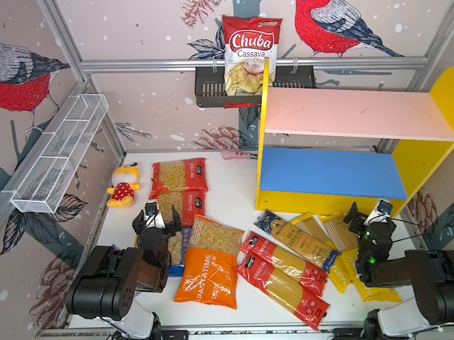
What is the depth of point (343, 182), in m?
0.925
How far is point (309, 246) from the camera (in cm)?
89.2
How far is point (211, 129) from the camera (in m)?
1.201
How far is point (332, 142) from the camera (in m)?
1.264
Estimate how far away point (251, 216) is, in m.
1.010
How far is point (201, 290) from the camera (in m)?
0.802
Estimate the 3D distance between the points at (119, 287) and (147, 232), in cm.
26.1
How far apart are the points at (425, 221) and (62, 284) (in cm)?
126.3
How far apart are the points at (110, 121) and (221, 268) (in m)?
0.765
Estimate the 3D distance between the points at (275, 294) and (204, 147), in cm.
72.1
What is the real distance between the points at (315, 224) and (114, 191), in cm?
76.4
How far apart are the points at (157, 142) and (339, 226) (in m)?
0.844
